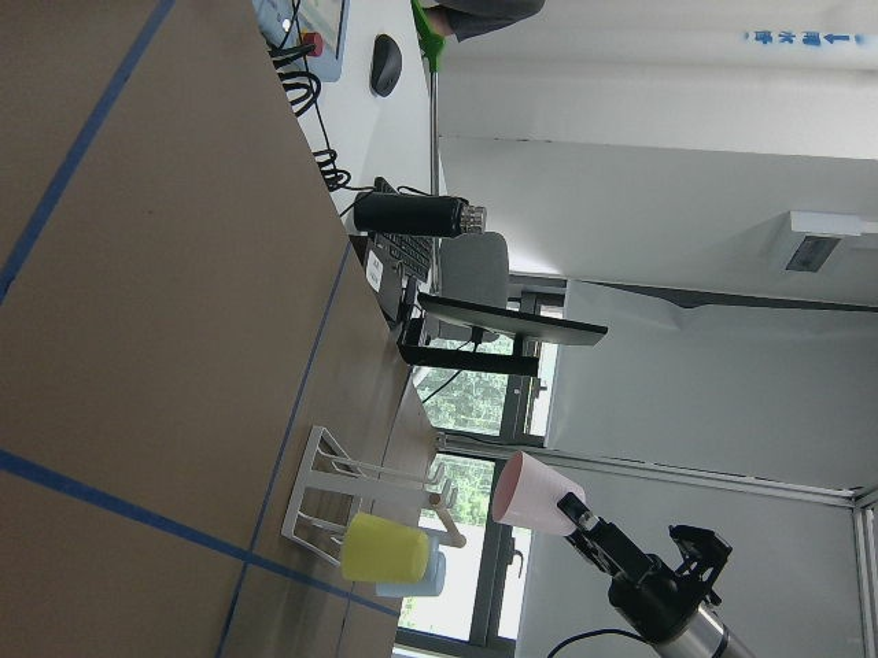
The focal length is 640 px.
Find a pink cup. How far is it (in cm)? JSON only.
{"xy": [534, 491], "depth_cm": 68.3}
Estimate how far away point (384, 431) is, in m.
1.092
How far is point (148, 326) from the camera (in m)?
0.460
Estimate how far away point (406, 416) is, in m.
1.231
